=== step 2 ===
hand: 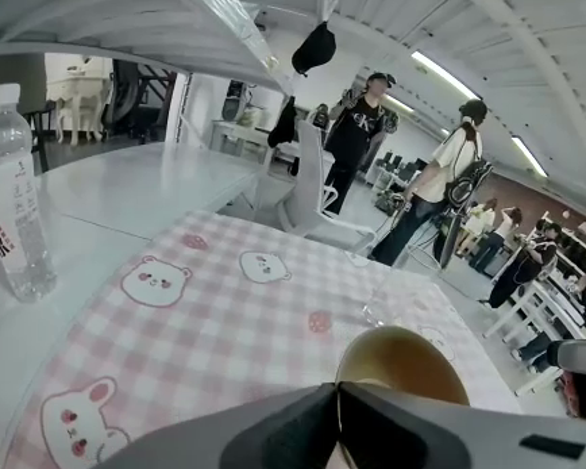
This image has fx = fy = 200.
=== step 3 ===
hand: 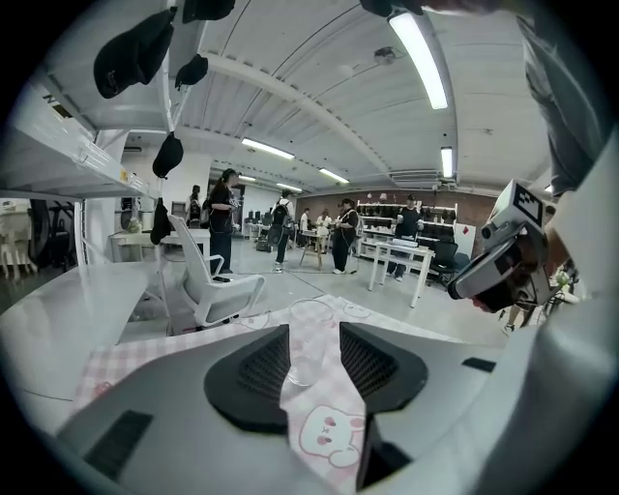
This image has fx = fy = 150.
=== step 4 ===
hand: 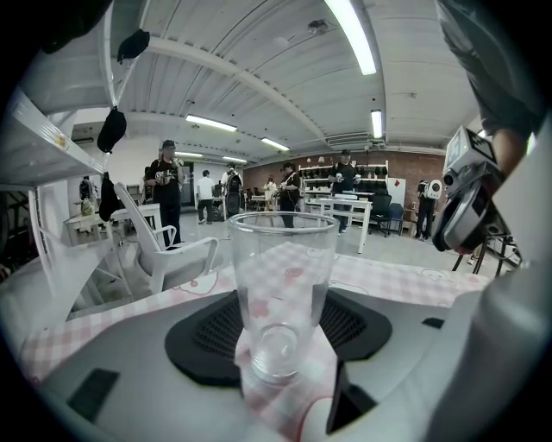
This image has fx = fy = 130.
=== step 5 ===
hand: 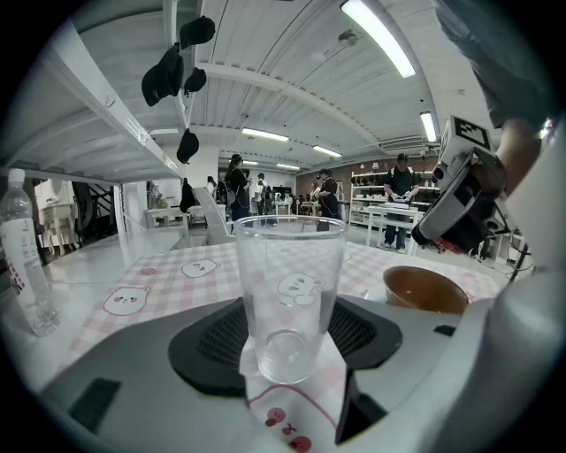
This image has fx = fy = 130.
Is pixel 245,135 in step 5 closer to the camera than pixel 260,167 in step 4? Yep.
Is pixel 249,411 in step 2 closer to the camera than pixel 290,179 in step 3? Yep.
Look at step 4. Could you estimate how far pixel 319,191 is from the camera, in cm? 428.9 cm.
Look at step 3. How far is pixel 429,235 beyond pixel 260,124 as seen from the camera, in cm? 92.2 cm.
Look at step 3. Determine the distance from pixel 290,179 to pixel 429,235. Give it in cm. 500.2 cm.
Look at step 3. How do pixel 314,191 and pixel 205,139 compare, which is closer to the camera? Pixel 205,139.
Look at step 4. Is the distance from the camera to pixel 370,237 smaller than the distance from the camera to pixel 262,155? Yep.
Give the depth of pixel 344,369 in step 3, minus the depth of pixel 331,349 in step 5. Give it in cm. 10.6 cm.
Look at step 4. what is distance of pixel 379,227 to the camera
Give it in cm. 298.1 cm.
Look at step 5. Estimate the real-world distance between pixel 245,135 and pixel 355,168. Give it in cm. 389.7 cm.
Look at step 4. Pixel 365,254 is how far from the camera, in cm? 177.1 cm.
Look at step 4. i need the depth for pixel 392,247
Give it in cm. 195.3 cm.
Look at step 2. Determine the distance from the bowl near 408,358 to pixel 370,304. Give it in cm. 17.2 cm.
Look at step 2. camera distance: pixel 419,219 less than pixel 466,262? Yep.
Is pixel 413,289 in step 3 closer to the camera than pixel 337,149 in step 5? Yep.
